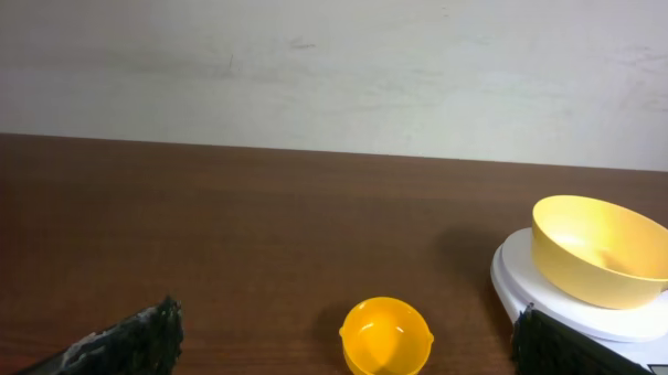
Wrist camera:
If we cropped this photo down to only its left half, would the pale-yellow bowl at x=612, y=258 still be in it?
Answer: no
Should the camera pan right to bring the white scale at x=646, y=332 to the centre of the shot?
Answer: yes
In an upside-down mirrored copy of this picture, flipped only top to bottom, which half holds the part of the white scale at x=646, y=332: left or right?
Answer: right
